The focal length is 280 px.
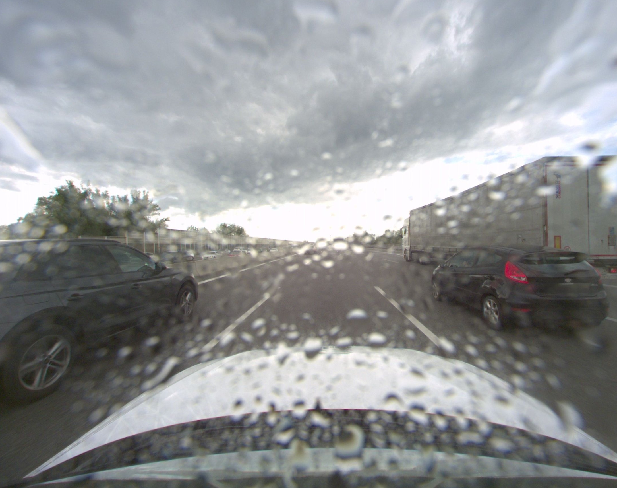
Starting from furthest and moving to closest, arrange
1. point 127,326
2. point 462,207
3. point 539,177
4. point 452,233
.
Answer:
point 452,233 > point 462,207 > point 539,177 > point 127,326

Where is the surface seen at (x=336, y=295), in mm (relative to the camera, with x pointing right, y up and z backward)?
(861, -1549, -8366)

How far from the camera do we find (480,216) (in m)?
11.4

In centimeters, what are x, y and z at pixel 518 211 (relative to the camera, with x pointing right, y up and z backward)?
(713, 109, -889)

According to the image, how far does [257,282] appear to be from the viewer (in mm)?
11655

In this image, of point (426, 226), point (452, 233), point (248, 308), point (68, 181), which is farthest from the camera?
point (68, 181)

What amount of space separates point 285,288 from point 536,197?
28.4ft

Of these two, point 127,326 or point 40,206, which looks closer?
point 127,326

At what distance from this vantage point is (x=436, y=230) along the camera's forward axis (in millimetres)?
16094

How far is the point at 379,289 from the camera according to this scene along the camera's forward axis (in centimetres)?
925

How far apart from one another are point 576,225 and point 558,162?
1847 mm

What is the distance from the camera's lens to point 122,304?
4.26 metres

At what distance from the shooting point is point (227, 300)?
26.8 ft

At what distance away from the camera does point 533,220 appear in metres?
8.22

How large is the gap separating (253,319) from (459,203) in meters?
11.8

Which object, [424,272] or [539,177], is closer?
[539,177]

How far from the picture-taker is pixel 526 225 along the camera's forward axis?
851cm

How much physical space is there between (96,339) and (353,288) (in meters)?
7.22

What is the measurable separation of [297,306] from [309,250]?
33.1 meters

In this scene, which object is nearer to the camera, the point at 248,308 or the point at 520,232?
the point at 248,308

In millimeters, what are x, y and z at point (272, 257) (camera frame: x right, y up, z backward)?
(-4116, -1594, -32475)

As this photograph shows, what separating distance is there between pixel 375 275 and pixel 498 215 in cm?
566

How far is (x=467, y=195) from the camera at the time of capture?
12.4 meters
